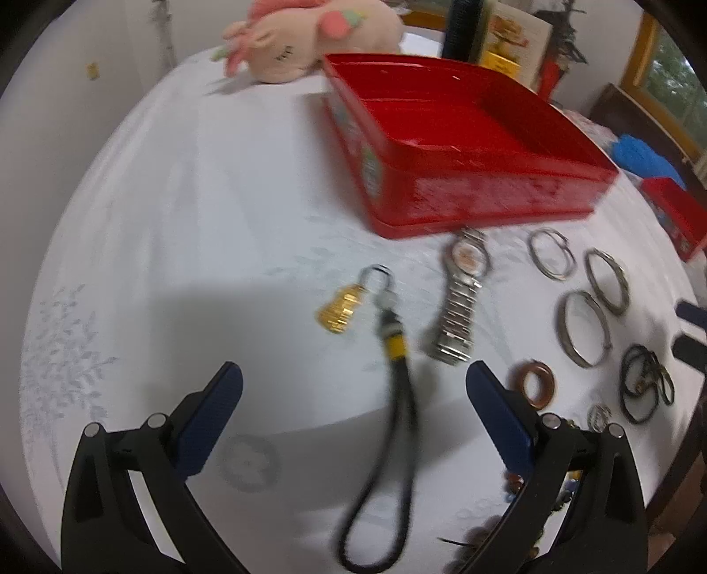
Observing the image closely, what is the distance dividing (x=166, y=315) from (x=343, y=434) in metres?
0.126

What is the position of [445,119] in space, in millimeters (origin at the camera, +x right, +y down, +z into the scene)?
(108, -204, 264)

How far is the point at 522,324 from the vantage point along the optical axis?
0.144m

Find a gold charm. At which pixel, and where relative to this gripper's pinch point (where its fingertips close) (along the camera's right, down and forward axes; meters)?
(340, 309), offset (-0.008, -0.025, 0.014)

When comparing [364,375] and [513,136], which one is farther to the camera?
[513,136]

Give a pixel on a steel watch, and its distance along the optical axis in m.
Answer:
[459,300], 0.149 m

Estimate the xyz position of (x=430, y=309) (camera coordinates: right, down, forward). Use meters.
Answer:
(0.042, 0.010, 0.147)

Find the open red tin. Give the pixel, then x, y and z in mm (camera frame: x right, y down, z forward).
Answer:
(442,194), at (49, -54, 140)

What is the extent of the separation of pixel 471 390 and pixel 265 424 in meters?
0.097

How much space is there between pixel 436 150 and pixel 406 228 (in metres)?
0.057

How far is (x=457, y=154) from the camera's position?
0.377 feet

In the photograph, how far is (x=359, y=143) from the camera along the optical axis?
157mm

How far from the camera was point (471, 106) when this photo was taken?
0.297 metres

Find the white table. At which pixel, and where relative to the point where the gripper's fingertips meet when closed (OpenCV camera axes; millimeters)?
(176,220), offset (-139, -90, 45)

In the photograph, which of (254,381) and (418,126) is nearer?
(254,381)

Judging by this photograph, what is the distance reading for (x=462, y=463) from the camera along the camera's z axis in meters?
0.108

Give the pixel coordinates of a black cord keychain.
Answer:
(401, 374)

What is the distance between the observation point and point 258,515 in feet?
0.304

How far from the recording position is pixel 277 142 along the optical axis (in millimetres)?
221

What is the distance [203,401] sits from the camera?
0.076 metres

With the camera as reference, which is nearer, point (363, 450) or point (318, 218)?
point (363, 450)

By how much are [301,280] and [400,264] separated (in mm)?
59
